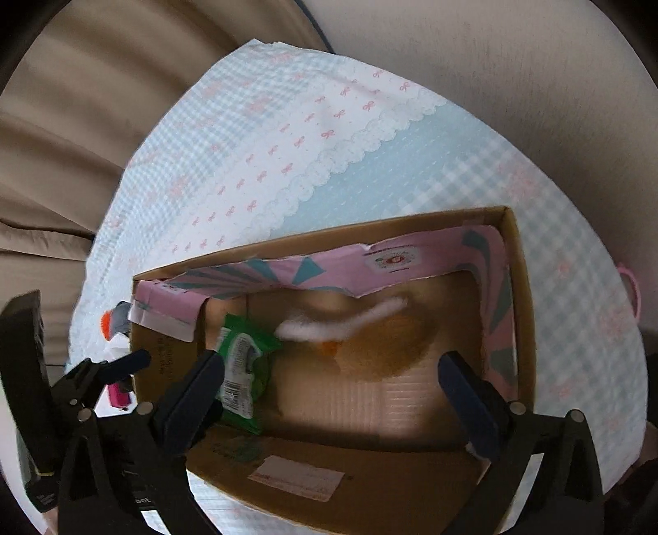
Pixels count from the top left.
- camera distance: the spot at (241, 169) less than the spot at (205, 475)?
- No
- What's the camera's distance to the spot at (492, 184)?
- 18.2 cm
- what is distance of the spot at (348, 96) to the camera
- 25.2 cm
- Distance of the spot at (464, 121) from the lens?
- 19.7 cm
